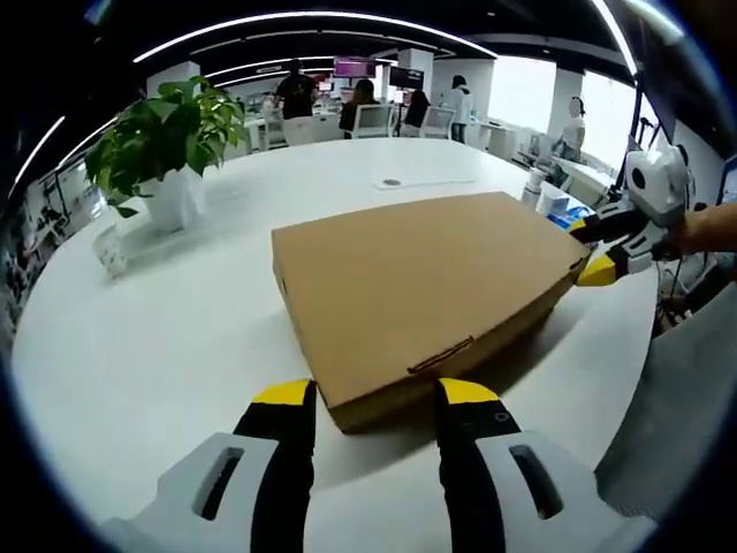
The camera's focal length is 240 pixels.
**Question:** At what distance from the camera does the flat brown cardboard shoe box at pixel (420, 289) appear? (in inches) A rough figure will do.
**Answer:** ~6 in.

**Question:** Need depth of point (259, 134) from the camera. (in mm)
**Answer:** ~2521 mm.

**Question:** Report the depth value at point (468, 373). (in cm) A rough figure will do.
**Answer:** ~20 cm.

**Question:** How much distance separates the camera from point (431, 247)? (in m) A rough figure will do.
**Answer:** ~0.17 m.

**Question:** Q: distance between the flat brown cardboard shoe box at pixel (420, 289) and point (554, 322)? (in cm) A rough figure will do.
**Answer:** ~22 cm.

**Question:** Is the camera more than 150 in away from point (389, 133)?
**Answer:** No.

